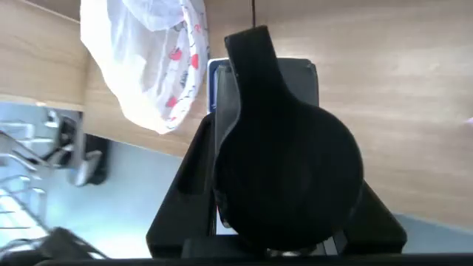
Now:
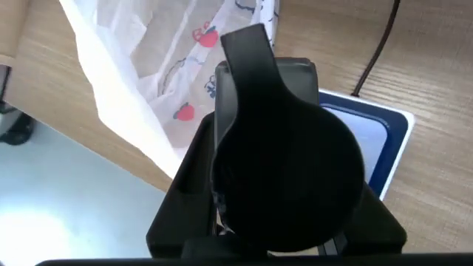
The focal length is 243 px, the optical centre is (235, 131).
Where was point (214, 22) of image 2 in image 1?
[178, 44]
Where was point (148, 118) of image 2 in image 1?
[146, 105]
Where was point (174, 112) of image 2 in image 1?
[165, 103]
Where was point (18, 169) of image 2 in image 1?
[103, 203]
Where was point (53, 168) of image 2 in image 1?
[126, 196]
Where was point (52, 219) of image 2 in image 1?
[132, 238]
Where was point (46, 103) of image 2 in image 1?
[103, 123]
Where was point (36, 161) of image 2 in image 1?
[114, 194]
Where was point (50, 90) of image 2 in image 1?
[104, 115]
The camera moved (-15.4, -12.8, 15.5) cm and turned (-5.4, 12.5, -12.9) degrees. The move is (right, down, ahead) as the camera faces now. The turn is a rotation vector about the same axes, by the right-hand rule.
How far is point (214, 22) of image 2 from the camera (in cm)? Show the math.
Same point in image 1: (178, 44)
Lens distortion: small
Corrected for the turn = (178, 44) rotated by (5.4, -12.5, 12.9) degrees = (142, -9)
Parallax in x = 142 - 214 = -72 px
Pixels from centre = 142 - 235 = -93 px
Depth = (focal length × move right - pixels from centre × move ahead) / parallax = (243 × (-15.4) - (-93) × 15.5) / (-72) = (-3742.2 - (-1441.5)) / (-72) = -2300.7 / (-72) = 32.0 cm
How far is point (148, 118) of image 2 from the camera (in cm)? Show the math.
Same point in image 1: (146, 105)
Lens distortion: small
Corrected for the turn = (146, 105) rotated by (5.4, -12.5, 12.9) degrees = (90, 49)
Parallax in y = 49 - 118 = -69 px
Pixels from centre = 49 - 131 = -82 px
Depth = (focal length × move down - pixels from centre × move ahead) / parallax = (243 × (-12.8) - (-82) × 15.5) / (-69) = (-3110.4 - (-1271)) / (-69) = -1839.4 / (-69) = 26.7 cm
